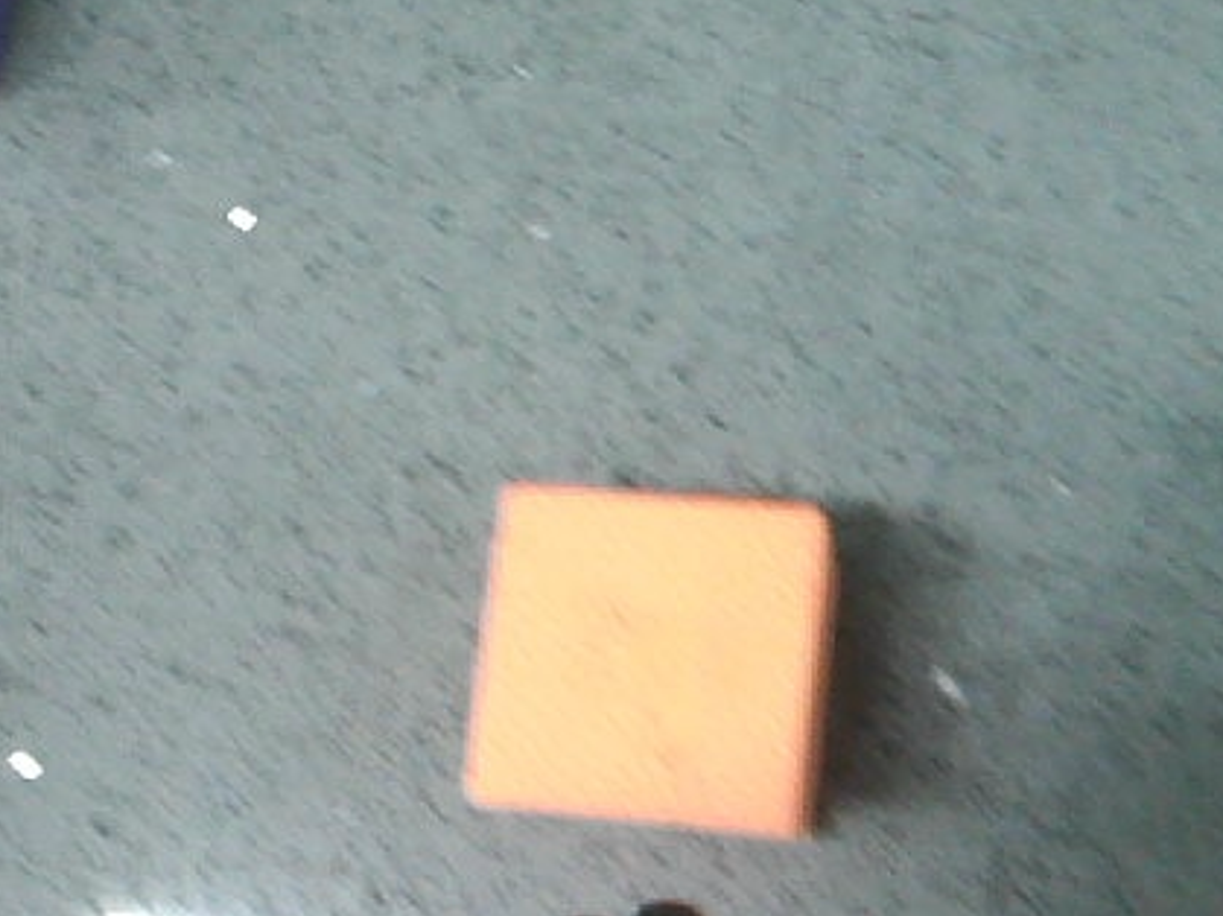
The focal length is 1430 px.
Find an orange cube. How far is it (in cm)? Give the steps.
Position in the image: (652, 660)
Endpoints: (478, 638), (827, 673)
Apparent span = √((827 - 478)² + (673 - 638)²) = 351 px
Physical span ≈ 6.3 cm
Distance = focal length × physical span / apparent span = 1430 × 6.3 / 351 = 25.7 cm
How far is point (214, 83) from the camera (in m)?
0.359
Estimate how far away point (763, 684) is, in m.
0.249
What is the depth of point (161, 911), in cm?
32.8
